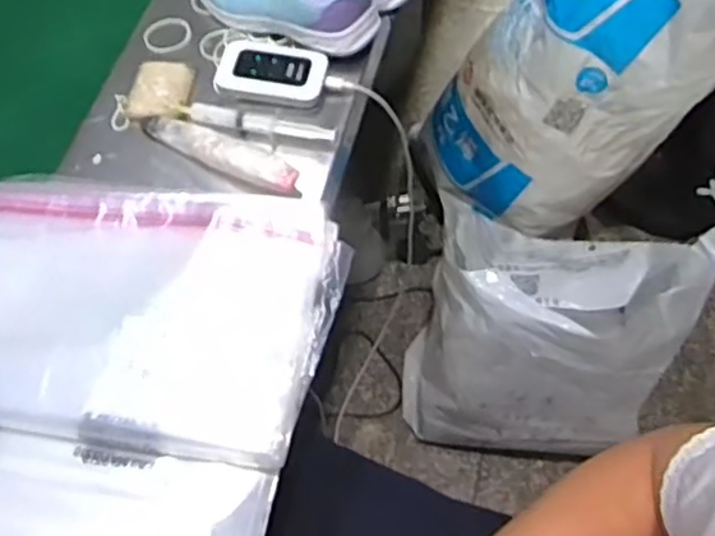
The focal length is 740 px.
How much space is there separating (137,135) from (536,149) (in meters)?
0.670

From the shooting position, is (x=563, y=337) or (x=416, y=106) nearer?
(x=563, y=337)

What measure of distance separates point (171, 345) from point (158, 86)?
0.281 m

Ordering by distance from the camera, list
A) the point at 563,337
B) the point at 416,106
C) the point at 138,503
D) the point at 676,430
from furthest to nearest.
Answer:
the point at 416,106 → the point at 563,337 → the point at 138,503 → the point at 676,430

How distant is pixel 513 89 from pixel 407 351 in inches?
19.23

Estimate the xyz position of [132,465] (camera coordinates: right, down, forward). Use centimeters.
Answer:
(-15.9, 13.9, 52.5)

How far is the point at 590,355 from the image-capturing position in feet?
2.817

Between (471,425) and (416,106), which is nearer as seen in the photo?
(471,425)

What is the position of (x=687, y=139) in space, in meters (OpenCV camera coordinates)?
(0.642, -0.250, 1.432)

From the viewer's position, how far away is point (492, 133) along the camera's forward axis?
46.63 inches

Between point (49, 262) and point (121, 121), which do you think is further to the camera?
point (121, 121)

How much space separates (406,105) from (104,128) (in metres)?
1.027

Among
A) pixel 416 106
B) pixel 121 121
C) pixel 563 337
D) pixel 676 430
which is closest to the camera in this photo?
pixel 676 430

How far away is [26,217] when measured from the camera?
0.612m

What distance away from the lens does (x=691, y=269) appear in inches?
37.28

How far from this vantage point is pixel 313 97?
675 mm

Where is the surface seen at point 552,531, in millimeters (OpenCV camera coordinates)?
(109, 147, 415)

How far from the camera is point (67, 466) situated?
0.523m

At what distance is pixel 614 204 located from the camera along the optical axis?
144.7 centimetres

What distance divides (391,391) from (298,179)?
2.339ft

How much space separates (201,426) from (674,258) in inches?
28.85

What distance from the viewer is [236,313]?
55.8 centimetres

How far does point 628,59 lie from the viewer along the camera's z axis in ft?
3.203
